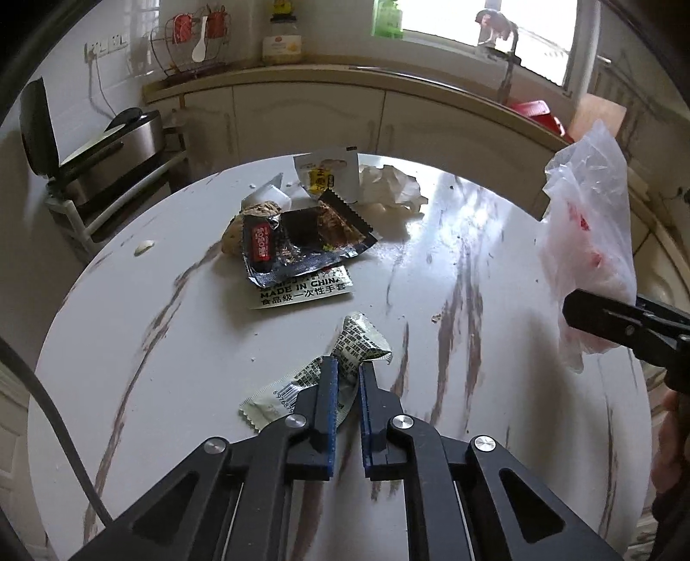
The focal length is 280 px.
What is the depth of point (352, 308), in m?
0.172
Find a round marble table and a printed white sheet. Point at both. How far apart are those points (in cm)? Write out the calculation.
Round marble table: pixel (496, 388), depth ~ 14.2 cm
Printed white sheet: pixel (301, 291), depth ~ 17.2 cm
Offset in the image plane ~ 13.2 cm
Depth offset = 17.2 - 14.2 = 3.0 cm
Distance = sqrt(offset in the image plane**2 + depth offset**2) = sqrt(13.2**2 + 3.0**2) = 13.5 cm
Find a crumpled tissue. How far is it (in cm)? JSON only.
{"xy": [390, 190], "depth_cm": 23.5}
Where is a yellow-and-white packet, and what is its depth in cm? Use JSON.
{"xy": [329, 174], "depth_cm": 22.5}
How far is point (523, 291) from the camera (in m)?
0.194
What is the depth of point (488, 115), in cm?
45.7
